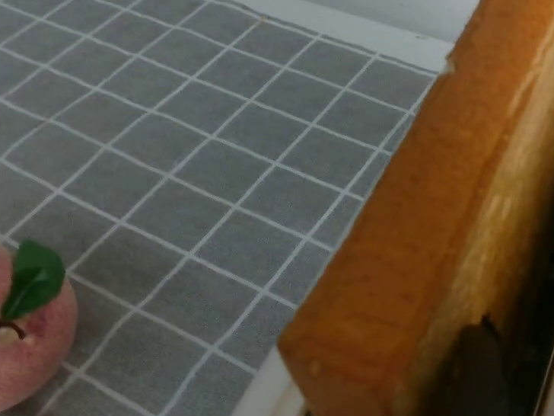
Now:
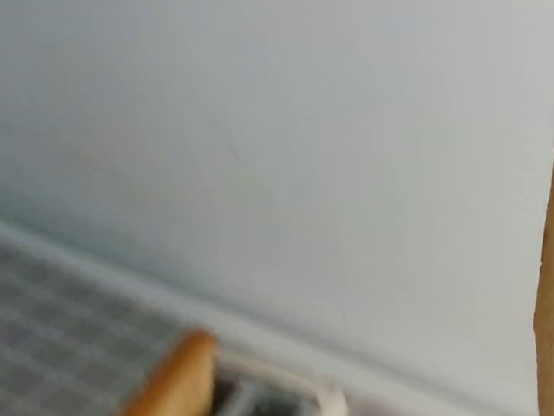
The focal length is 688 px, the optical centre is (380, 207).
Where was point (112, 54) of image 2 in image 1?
out of view
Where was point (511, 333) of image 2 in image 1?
out of view
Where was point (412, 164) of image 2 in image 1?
out of view
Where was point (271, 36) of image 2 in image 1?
out of view
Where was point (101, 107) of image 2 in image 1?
out of view
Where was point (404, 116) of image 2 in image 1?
out of view
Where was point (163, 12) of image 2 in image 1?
out of view
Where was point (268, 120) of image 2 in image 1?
out of view
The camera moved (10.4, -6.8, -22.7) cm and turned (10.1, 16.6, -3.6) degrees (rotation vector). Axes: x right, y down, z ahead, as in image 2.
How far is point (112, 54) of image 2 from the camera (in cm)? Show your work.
Match in image 1: out of view, so can't triangulate
Depth by eye: about 57.8 cm
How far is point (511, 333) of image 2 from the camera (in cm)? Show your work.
Match in image 1: out of view, so can't triangulate
Depth by eye: about 62.8 cm
